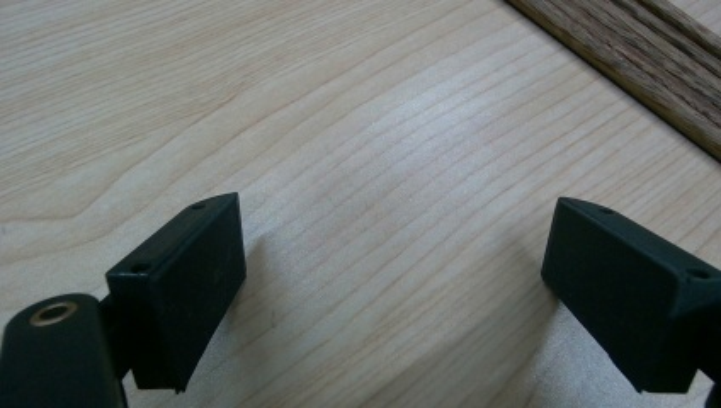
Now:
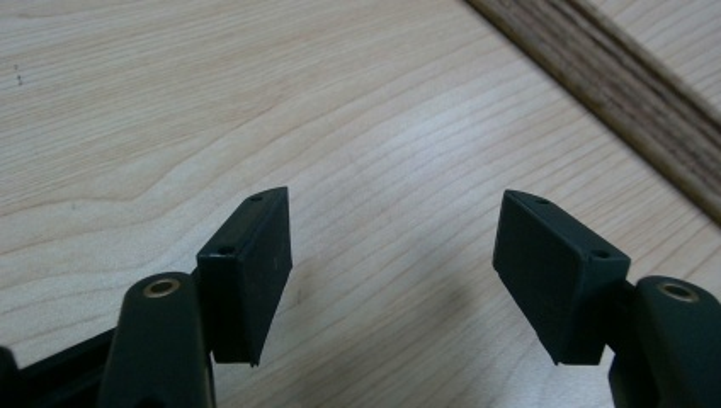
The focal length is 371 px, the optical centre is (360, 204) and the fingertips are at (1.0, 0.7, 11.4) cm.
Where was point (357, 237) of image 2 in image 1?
[339, 241]
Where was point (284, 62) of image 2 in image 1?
[246, 44]
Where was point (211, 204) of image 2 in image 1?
[166, 216]
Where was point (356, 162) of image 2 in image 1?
[333, 154]
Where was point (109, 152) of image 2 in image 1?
[46, 163]
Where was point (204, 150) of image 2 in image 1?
[157, 153]
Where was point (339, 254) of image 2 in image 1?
[318, 263]
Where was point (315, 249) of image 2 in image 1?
[290, 259]
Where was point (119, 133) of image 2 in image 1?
[58, 140]
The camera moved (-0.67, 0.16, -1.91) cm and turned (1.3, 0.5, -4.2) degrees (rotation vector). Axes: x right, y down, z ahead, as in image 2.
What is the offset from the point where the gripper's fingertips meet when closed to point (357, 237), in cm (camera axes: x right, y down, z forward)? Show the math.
In image 1: (339, 241)
Lens distortion: small
Corrected for the turn = (339, 241) rotated by (-1.3, -0.5, 4.2) degrees = (333, 248)
Shift in x = 333 − 357 = -24 px
Pixels from centre = 333 − 360 = -27 px
Depth = (focal length × move right − pixels from centre × move ahead) ÷ shift = (371 × (-0.67) − (-27) × (-1.91)) ÷ (-24) = (-248.57 − 51.57) ÷ (-24) = -300.14 ÷ (-24) = 12.5 cm
Right of the camera = (x − centre x) × depth ÷ focal length = (357 − 360) × 12.5 ÷ 371 = -0.1 cm
Down from the camera = (y − centre y) × depth ÷ focal length = (237 − 204) × 12.5 ÷ 371 = 1.1 cm
From the fingertips = (right, down, depth) − fingertips = (-0.1, 1.1, 12.5) − (1.0, 0.7, 11.4) = (-1.1, 0.4, 1.1) cm
Between the fingers? maybe
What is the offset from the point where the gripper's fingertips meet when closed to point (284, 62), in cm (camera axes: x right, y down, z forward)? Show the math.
In image 1: (246, 44)
Lens distortion: small
Corrected for the turn = (246, 44) rotated by (-1.3, -0.5, 4.2) degrees = (255, 46)
Shift in x = 255 − 284 = -29 px
Pixels from centre = 255 − 360 = -105 px
Depth = (focal length × move right − pixels from centre × move ahead) ÷ shift = (371 × (-0.67) − (-105) × (-1.91)) ÷ (-29) = (-248.57 − 200.55) ÷ (-29) = -449.12 ÷ (-29) = 15.5 cm
Right of the camera = (x − centre x) × depth ÷ focal length = (284 − 360) × 15.5 ÷ 371 = -3.2 cm
Down from the camera = (y − centre y) × depth ÷ focal length = (62 − 204) × 15.5 ÷ 371 = -5.9 cm
From the fingertips = (right, down, depth) − fingertips = (-3.2, -5.9, 15.5) − (1.0, 0.7, 11.4) = (-4.2, -6.6, 4.1) cm
Between the fingers? no
